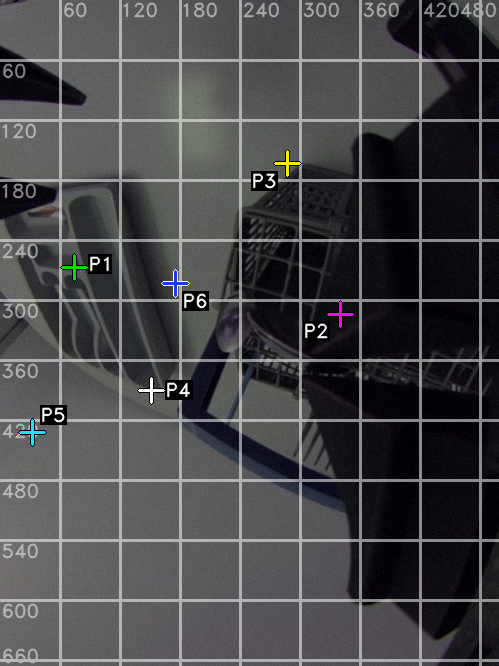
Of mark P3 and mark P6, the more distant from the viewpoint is mark P6.
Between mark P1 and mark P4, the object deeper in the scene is mark P4.
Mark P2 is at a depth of 7 centimeters.
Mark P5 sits 73 centimeters from the camera.
